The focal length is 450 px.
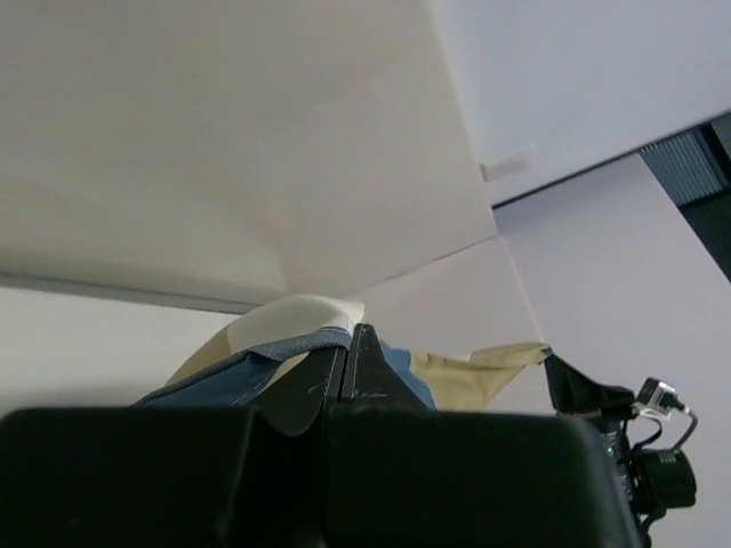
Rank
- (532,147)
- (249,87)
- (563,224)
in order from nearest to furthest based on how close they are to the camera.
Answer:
1. (249,87)
2. (532,147)
3. (563,224)

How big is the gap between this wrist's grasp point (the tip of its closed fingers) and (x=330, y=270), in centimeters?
77.1

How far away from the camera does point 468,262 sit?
1086 mm

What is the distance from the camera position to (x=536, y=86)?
0.561m

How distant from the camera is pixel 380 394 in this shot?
8.3cm

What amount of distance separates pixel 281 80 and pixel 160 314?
20.62 inches

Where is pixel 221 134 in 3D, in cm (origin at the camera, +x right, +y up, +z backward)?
(-12.6, 12.6, -39.0)

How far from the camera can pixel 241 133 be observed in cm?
39.8

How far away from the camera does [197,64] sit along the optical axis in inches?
12.01

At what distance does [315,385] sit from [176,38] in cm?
28.0

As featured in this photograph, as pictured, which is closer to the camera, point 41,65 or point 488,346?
point 41,65

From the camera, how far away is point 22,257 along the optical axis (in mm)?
491

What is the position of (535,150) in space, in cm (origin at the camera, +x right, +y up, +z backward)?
(28.2, 21.3, -74.2)

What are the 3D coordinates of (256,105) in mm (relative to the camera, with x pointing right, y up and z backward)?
(-90, 142, -369)

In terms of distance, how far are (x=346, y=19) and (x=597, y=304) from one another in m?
0.844

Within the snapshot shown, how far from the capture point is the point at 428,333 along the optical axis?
1101 millimetres

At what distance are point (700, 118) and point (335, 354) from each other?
39.31 inches

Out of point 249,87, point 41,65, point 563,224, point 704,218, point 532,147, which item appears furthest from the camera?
point 704,218

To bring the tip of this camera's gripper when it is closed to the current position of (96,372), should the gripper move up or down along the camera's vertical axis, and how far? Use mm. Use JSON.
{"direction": "down", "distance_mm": 109}

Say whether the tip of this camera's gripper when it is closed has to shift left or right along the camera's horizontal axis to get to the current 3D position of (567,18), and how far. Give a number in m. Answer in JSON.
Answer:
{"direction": "right", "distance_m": 0.215}

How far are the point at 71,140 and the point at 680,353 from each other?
3.370 ft

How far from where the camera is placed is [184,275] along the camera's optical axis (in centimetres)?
70.1

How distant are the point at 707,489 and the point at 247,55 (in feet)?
3.329

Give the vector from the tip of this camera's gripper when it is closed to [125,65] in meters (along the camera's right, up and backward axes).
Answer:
(-0.149, 0.154, -0.137)

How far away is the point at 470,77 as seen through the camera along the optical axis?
1.660 ft

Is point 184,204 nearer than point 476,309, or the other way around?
point 184,204
